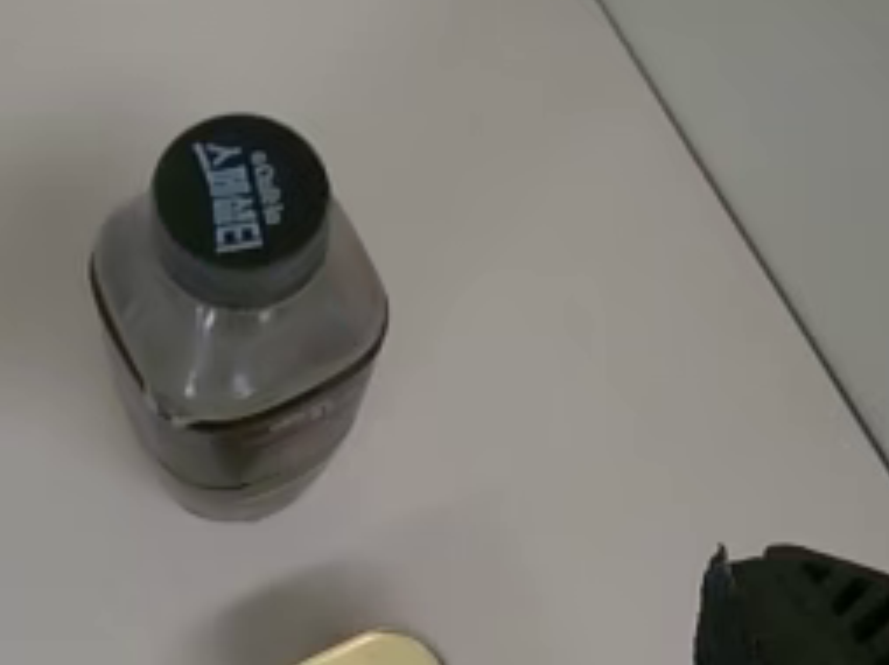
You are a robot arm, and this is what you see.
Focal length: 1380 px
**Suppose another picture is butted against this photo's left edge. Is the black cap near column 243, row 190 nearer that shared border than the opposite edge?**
yes

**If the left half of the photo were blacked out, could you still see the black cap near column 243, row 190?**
no

